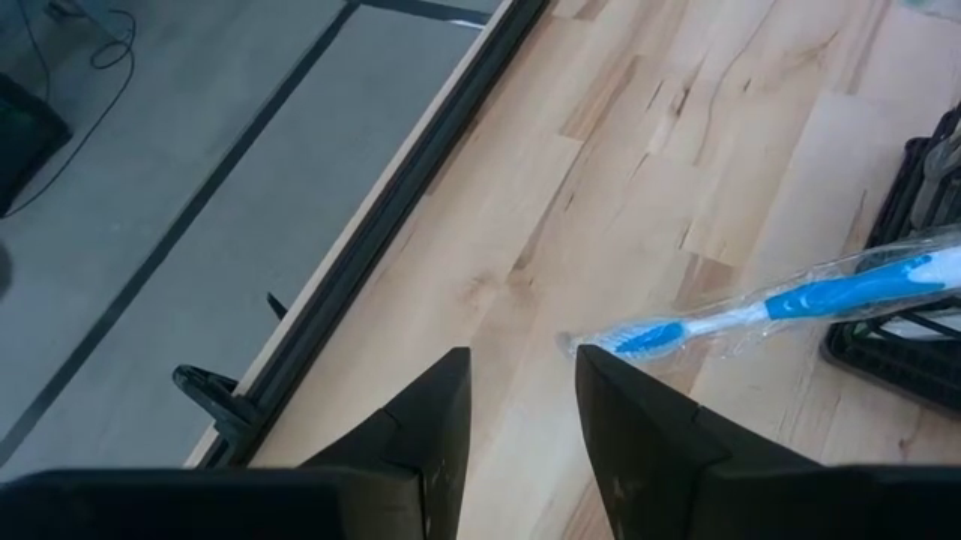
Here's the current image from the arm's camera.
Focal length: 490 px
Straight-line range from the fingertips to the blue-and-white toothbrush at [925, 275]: 15.3 centimeters.
